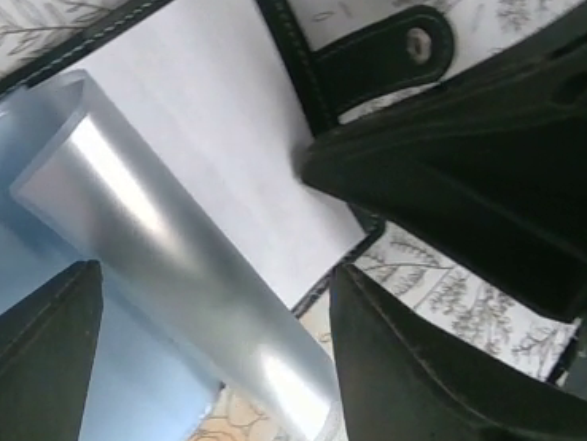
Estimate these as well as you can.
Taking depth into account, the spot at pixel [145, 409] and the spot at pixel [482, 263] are 3.8 inches apart.
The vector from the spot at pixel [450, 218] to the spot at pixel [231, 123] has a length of 2.5 inches.
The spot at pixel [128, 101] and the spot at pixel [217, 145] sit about 1.1 inches from each other.
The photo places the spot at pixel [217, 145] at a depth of 7.3 inches.
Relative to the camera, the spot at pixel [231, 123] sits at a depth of 7.4 inches.
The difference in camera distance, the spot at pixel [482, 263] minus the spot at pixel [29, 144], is 1.3 inches.
